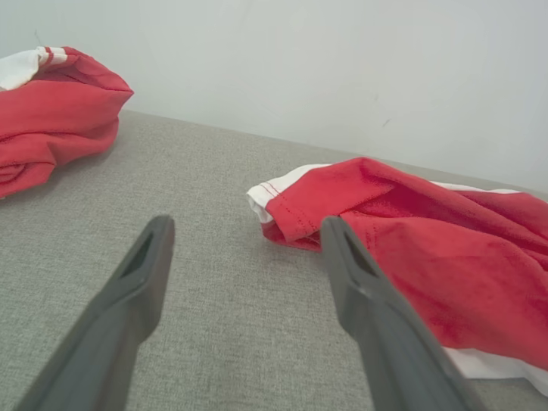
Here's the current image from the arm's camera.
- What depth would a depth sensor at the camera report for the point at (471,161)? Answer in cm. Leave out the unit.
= 70.0
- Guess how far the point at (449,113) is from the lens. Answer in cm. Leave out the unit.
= 65.3
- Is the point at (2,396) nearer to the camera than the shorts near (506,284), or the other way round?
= point at (2,396)
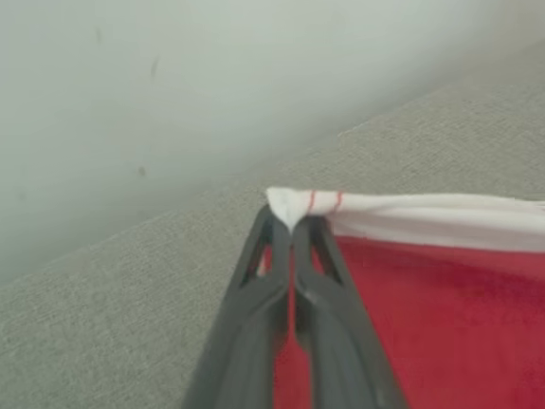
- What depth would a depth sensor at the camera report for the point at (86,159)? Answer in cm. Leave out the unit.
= 34.7
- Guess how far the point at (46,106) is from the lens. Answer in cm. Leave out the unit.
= 30.8
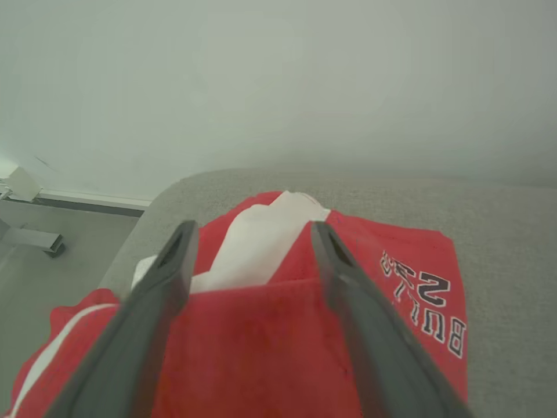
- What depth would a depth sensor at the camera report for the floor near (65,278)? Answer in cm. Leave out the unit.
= 57.8
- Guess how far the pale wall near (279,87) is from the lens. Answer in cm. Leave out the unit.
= 36.5
